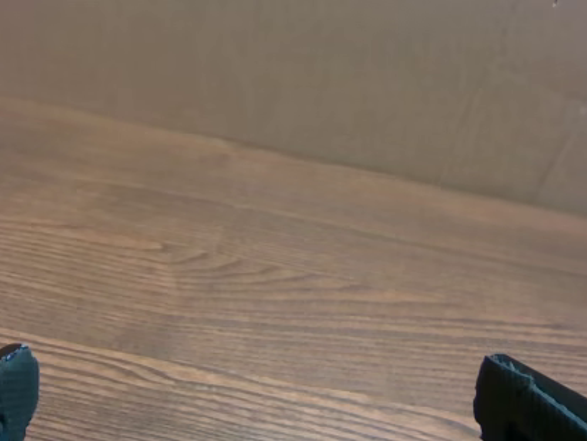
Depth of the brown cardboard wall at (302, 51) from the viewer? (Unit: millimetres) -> 556 millimetres.
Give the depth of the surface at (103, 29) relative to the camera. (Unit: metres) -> 0.536 metres.
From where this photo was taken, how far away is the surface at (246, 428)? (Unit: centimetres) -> 26.8 centimetres.
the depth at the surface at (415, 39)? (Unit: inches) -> 21.7 inches.
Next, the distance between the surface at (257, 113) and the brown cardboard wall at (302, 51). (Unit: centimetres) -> 9.5 centimetres.
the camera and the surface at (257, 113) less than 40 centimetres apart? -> No.
